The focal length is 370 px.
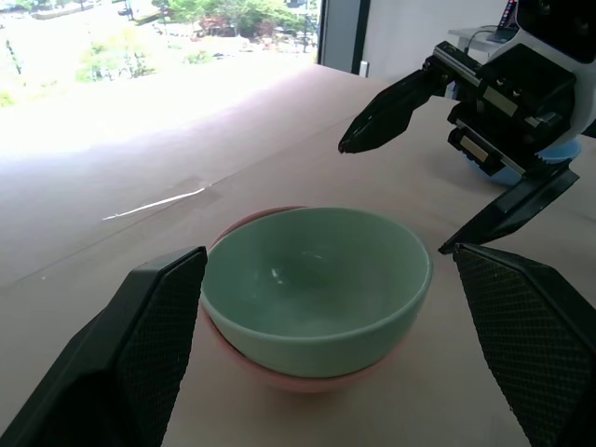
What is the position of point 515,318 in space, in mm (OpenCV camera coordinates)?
(45, 19, 75)

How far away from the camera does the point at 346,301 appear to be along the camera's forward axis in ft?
0.803

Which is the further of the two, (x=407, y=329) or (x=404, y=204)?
(x=404, y=204)

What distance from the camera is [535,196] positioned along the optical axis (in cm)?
18.5

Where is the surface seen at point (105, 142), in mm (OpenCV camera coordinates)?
(-260, -112, 489)

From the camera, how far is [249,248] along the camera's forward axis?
0.803 feet

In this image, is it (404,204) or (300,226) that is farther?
(404,204)

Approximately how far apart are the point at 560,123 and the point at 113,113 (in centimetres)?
59.1

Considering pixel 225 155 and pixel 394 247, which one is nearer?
pixel 394 247

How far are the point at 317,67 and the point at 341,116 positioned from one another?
0.976 feet

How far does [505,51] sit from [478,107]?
0.031 m

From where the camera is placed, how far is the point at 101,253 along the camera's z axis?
12.51 inches

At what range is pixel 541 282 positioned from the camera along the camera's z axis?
70 millimetres

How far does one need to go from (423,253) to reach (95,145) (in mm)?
457

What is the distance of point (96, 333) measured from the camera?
6.1 centimetres

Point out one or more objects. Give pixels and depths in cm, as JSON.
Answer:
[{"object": "pink bowl", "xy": [299, 382], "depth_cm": 17.9}]

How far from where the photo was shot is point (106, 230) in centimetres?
34.3

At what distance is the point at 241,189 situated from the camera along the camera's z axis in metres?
0.402
